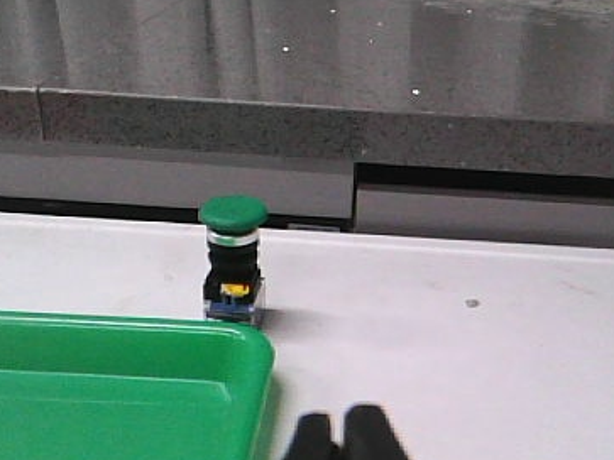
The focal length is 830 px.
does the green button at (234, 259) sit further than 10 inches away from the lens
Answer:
Yes.
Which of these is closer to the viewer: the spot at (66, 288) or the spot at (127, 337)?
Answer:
The spot at (127, 337).
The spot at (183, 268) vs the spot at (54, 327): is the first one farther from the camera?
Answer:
Yes.
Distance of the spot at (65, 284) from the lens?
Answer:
~21.5 inches.
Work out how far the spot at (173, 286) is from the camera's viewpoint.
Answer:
~21.4 inches.
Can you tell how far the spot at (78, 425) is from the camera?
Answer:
~16.5 inches.
